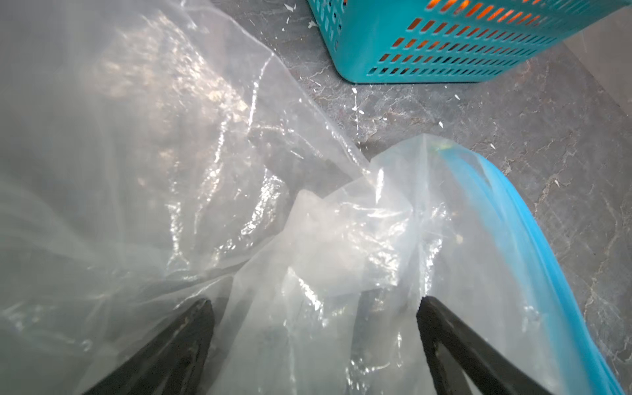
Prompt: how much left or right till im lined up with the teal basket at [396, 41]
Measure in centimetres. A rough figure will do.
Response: right: 5 centimetres

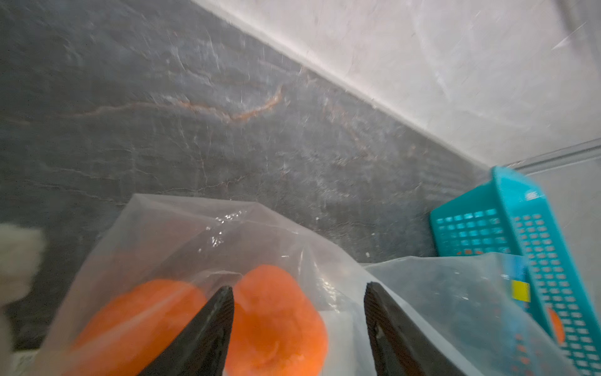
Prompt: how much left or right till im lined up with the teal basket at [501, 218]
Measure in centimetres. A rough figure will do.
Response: right: 24 centimetres

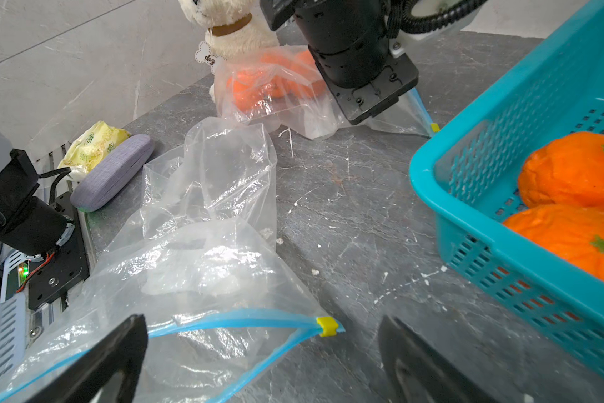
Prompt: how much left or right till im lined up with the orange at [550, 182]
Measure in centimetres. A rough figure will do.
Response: right: 23 centimetres

